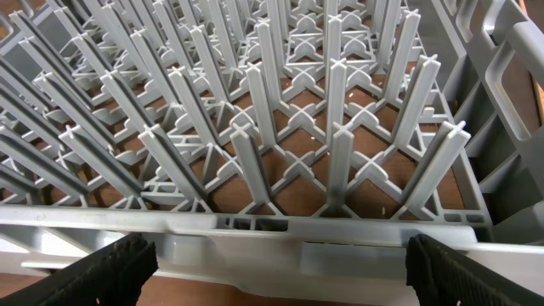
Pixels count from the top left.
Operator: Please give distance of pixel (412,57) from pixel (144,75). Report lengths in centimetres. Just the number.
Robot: 29.6
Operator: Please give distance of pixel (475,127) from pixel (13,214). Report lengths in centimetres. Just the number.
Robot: 28.7
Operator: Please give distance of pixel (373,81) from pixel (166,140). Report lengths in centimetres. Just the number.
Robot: 21.1
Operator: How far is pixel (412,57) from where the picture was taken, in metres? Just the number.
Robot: 0.287
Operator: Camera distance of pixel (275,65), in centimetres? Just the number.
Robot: 23.1
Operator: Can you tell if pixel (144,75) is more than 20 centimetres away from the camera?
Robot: yes
